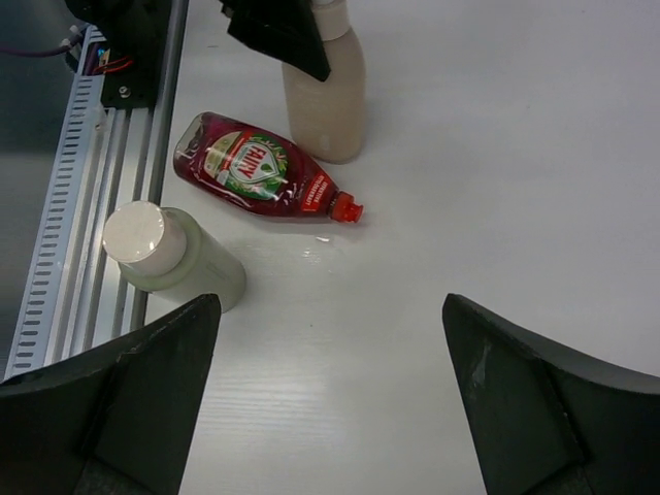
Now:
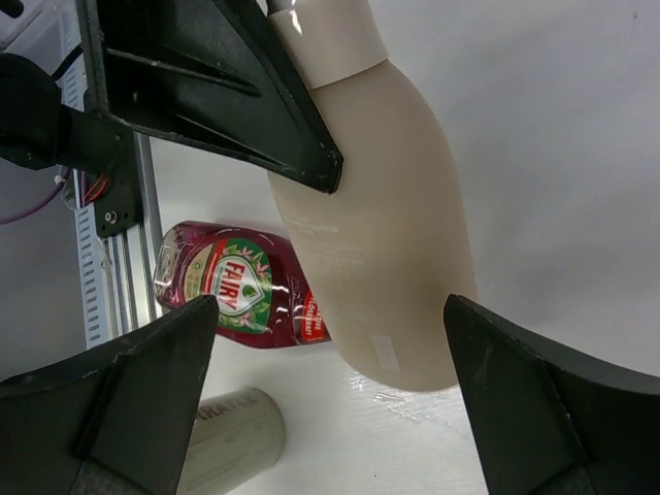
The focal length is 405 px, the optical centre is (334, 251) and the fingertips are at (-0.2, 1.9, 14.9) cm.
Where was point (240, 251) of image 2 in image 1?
[264, 142]
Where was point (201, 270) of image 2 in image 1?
[228, 145]
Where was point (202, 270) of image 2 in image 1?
[229, 146]
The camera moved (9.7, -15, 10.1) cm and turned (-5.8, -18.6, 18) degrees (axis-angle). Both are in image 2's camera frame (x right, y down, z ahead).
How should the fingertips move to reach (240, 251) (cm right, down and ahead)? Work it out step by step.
In image 1: (264, 142)
Lens distortion: small
Without the rotation = (264, 142) rotated by (5.8, 18.6, -18) degrees = (357, 106)
Shift in y = 106 − 251 = -145 px
Pixels from centre = 106 − 251 = -145 px
Depth = (focal length × move down − pixels from centre × move ahead) / shift = (405 × (-15) − (-145) × 10.1) / (-145) = (-6075 − (-1464.5)) / (-145) = -4610.5 / (-145) = 31.8 cm
Right of the camera = (x − centre x) × depth / focal length = (240 − 334) × 31.8 / 405 = -7.4 cm
Down from the camera = (y − centre y) × depth / focal length = (251 − 251) × 31.8 / 405 = 0.0 cm
Offset = (right, down, depth) − fingertips = (-7.4, 0.0, 31.8) − (-0.2, 1.9, 14.9) = (-7.2, -1.9, 16.9) cm
Between the fingers? no
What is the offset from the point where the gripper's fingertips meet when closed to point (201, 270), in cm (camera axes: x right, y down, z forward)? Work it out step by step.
In image 1: (228, 145)
Lens distortion: small
Without the rotation = (228, 145) rotated by (5.8, 18.6, -18) degrees = (325, 123)
Shift in y = 123 − 270 = -147 px
Pixels from centre = 123 − 251 = -128 px
Depth = (focal length × move down − pixels from centre × move ahead) / shift = (405 × (-15) − (-128) × 10.1) / (-147) = (-6075 − (-1292.8)) / (-147) = -4782.2 / (-147) = 32.5 cm
Right of the camera = (x − centre x) × depth / focal length = (201 − 334) × 32.5 / 405 = -10.7 cm
Down from the camera = (y − centre y) × depth / focal length = (270 − 251) × 32.5 / 405 = 1.5 cm
Offset = (right, down, depth) − fingertips = (-10.7, 1.5, 32.5) − (-0.2, 1.9, 14.9) = (-10.5, -0.4, 17.6) cm
Between the fingers? no
